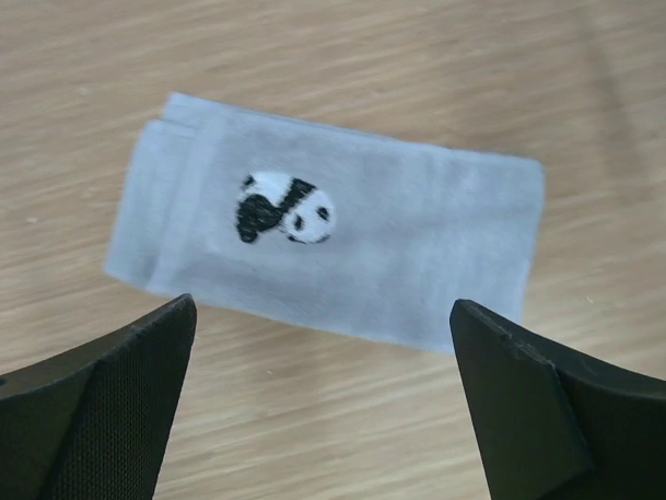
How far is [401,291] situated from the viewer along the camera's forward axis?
0.943ft

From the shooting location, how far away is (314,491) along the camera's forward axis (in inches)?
10.97

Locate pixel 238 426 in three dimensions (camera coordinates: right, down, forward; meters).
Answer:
(-0.063, 0.117, 0.283)

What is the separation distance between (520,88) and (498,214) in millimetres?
90

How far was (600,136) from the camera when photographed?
0.957 ft

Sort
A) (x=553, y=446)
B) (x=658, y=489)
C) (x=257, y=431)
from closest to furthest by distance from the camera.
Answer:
(x=658, y=489) → (x=553, y=446) → (x=257, y=431)

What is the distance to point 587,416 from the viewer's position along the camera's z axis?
0.073 metres

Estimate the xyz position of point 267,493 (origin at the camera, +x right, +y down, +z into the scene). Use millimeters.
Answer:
(-43, 161, 279)

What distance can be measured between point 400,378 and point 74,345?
22.2 centimetres

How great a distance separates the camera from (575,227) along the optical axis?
0.287m

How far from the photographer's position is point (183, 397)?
28.6 centimetres

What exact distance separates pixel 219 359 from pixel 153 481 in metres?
0.175

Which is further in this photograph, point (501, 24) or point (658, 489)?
point (501, 24)

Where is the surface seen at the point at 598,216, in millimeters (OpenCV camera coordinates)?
(180, -23, 287)

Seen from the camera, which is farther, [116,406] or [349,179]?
[349,179]

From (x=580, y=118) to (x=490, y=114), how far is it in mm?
62

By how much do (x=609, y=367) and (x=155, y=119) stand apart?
30.3 cm

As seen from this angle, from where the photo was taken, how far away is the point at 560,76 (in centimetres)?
29.6

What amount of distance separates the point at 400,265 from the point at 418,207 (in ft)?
0.135

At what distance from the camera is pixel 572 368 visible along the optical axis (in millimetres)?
86

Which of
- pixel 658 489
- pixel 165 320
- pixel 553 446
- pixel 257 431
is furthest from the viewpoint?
pixel 257 431

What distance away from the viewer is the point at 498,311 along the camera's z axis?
284 mm
